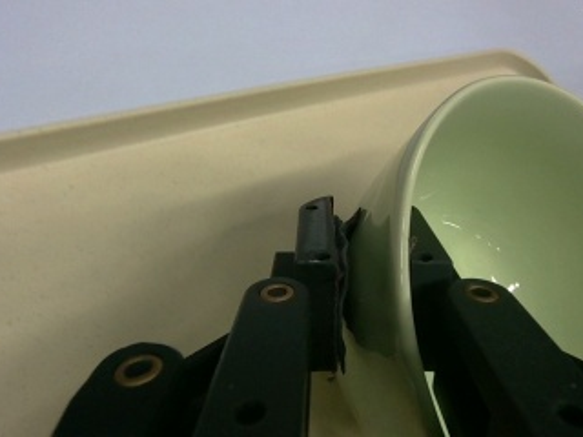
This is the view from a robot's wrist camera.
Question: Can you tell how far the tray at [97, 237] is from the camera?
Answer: About 14.0 cm from the camera.

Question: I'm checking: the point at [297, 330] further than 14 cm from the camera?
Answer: No.

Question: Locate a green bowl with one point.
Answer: [534, 226]

